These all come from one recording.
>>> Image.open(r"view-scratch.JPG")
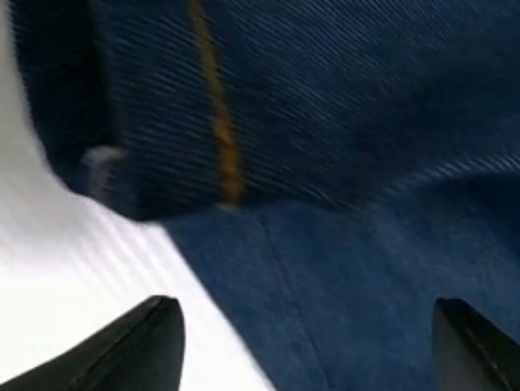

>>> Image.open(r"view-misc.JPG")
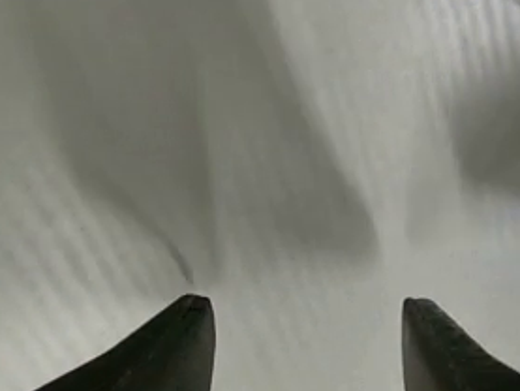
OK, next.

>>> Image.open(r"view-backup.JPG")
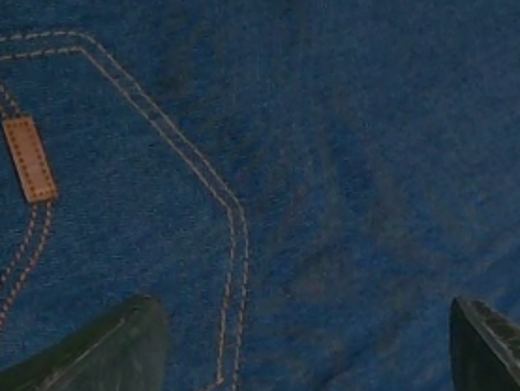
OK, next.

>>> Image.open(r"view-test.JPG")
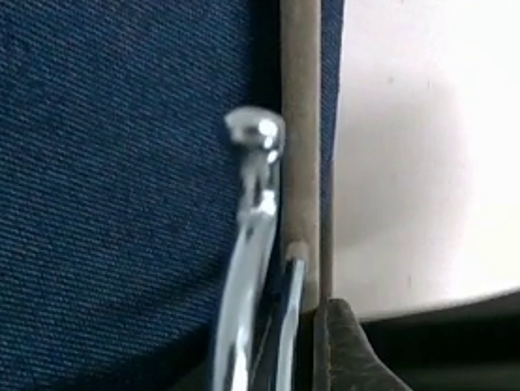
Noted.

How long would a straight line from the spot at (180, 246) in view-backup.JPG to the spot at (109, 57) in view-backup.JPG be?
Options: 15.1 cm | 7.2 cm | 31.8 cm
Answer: 7.2 cm
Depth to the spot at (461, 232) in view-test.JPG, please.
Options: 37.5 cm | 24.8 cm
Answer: 24.8 cm
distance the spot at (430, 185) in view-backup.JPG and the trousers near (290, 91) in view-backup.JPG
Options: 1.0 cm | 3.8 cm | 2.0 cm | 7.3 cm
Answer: 7.3 cm
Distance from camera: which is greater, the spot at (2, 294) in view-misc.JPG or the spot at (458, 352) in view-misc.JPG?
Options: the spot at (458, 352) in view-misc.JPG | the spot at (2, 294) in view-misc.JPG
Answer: the spot at (2, 294) in view-misc.JPG
